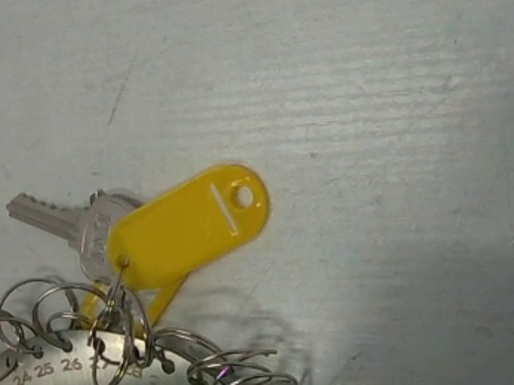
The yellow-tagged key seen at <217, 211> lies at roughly 0.146 metres from the camera.
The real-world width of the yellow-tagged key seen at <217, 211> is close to 0.020 metres.
